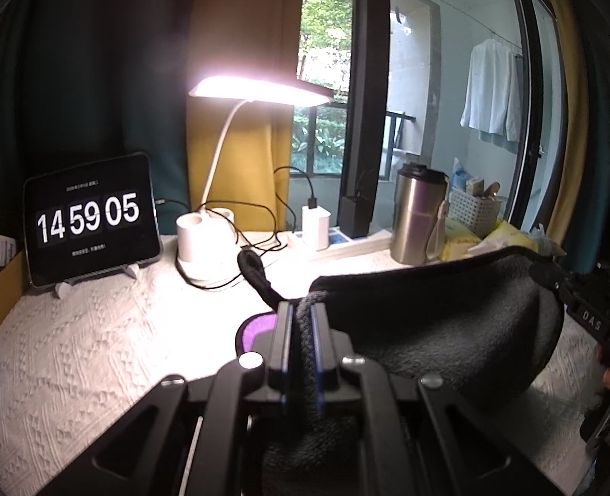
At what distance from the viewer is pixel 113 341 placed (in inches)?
8.20

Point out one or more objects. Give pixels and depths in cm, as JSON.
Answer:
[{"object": "tablecloth", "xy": [93, 353], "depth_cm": 18.5}, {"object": "towel", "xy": [438, 328], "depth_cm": 13.6}, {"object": "lit desk lamp", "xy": [256, 91], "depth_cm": 20.4}, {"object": "tablet clock", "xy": [92, 221], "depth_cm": 28.5}]

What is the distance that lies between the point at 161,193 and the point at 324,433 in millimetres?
424

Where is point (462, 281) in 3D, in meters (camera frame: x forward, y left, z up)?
(0.167, -0.121, -0.025)

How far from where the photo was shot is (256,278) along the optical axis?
147mm

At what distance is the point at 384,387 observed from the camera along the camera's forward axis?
65 millimetres

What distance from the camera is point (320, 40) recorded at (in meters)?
1.69

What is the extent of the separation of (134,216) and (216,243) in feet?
0.47

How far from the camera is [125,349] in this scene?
205 mm

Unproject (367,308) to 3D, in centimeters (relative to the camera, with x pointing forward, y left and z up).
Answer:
(13.3, -3.4, -3.3)

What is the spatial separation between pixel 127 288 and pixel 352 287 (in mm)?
320

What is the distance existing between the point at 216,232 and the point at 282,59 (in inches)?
10.97

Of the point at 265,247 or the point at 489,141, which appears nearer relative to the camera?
the point at 265,247

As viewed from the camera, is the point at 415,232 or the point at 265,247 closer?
the point at 415,232

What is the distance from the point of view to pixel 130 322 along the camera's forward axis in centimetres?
23.8

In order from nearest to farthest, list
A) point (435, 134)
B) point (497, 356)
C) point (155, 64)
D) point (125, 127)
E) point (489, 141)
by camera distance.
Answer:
point (497, 356) < point (155, 64) < point (125, 127) < point (489, 141) < point (435, 134)

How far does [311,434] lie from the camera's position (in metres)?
0.08

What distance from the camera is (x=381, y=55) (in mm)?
427
